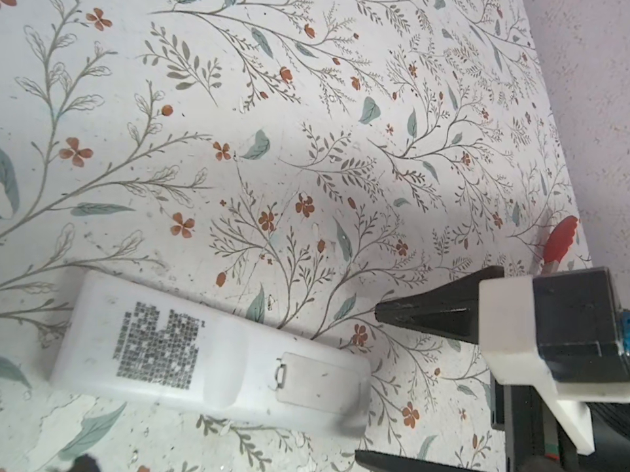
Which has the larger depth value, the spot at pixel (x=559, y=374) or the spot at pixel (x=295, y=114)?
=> The spot at pixel (x=295, y=114)
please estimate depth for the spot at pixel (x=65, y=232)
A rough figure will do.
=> Approximately 8 inches
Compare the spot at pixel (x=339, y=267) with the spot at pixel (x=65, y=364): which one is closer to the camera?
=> The spot at pixel (x=65, y=364)
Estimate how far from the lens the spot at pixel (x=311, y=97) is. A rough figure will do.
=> Approximately 13 inches
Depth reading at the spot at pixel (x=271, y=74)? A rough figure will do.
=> Approximately 12 inches
